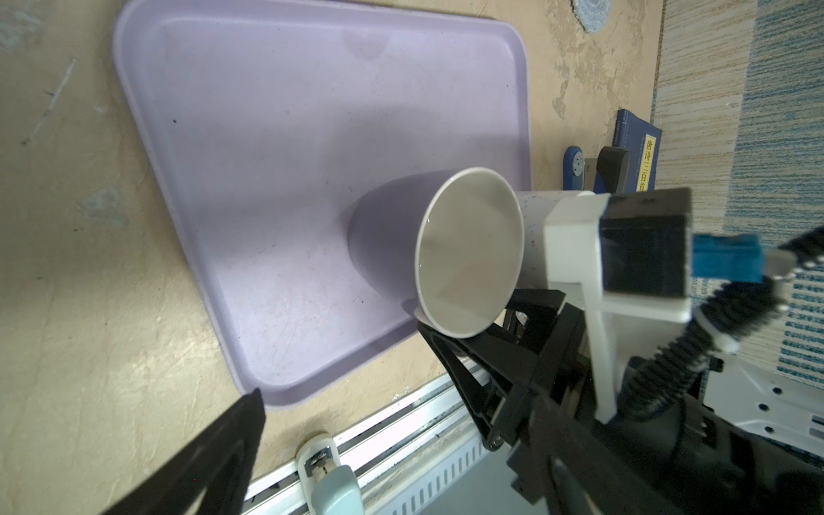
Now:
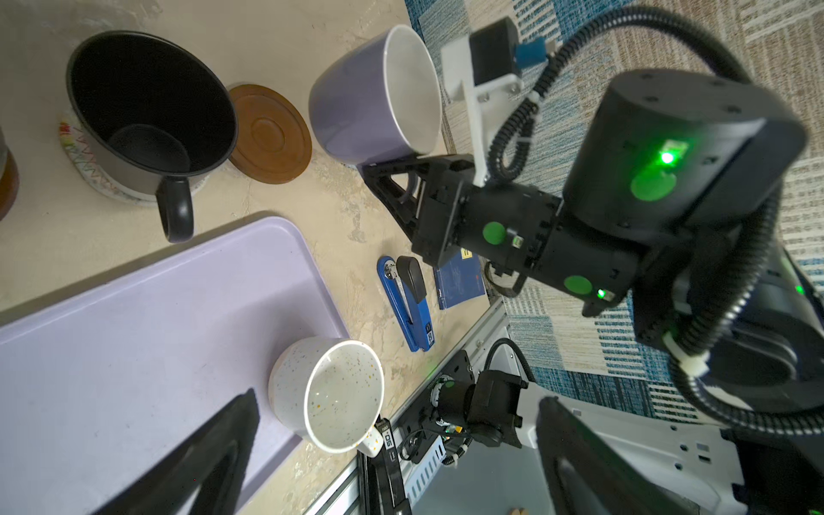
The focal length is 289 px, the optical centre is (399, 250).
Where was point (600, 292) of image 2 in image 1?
moved
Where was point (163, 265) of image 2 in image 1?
[411, 20]
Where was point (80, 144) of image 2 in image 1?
out of view
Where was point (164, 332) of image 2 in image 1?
[395, 105]
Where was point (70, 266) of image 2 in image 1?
out of view
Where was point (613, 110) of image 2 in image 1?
moved
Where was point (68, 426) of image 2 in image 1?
[309, 155]
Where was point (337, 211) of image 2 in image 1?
[552, 64]
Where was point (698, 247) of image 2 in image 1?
moved
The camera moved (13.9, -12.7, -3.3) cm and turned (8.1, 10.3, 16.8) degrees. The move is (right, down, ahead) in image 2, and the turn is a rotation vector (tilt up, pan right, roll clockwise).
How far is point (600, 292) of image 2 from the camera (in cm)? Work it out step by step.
Match in image 1: it moved, so can't triangulate
Estimated depth ~ 17.0 cm
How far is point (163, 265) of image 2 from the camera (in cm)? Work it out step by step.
Match in image 1: (411, 20)
Lens distortion: small, but non-square pixels can throw off triangulation
Estimated depth ~ 25.6 cm
